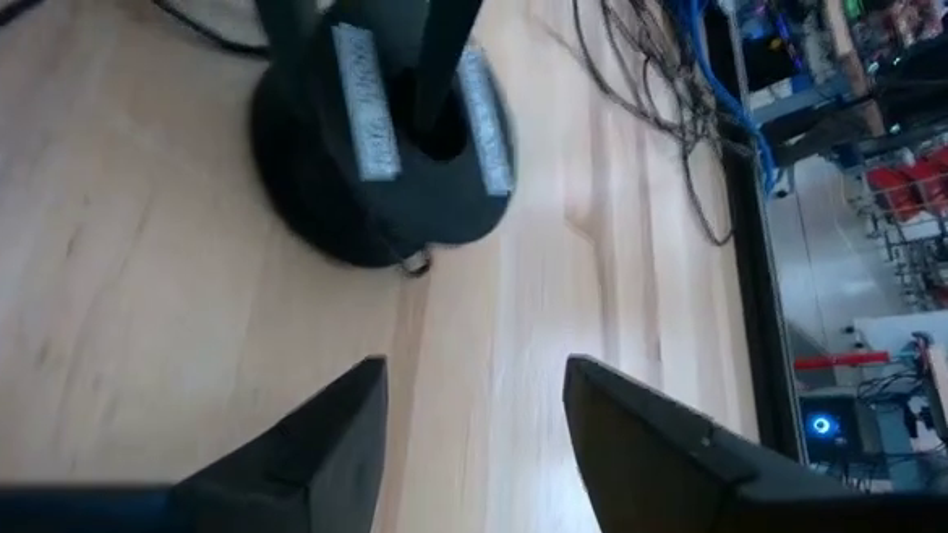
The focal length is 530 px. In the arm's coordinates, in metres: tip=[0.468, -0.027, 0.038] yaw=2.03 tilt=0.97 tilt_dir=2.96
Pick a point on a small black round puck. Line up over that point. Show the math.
Small black round puck: pixel (316, 195)
Where the gripper would land: (355, 402)
Gap right in the picture ≈ -0.022 m
Gap up in the picture ≈ 0.051 m
Picture right, in the arm's axes = (cos(yaw), sin(yaw)) = (cos(2.03), sin(2.03)) = (-0.443, 0.896)
Picture up, in the arm's axes = (-sin(yaw), cos(yaw)) = (-0.896, -0.443)
Move = gap right × picture right + gap up × picture up = -0.022 × (-0.443, 0.896) + 0.051 × (-0.896, -0.443) = (-0.036, -0.042) m
New position = tip + move = (0.468, -0.027) + (-0.036, -0.042) = (0.432, -0.069) m
Distance to move = √((-0.036)² + (-0.042)²) = 0.055 m
Lined up before the move (within 0.02 m)? 0.055 ≥ 0.02, so no
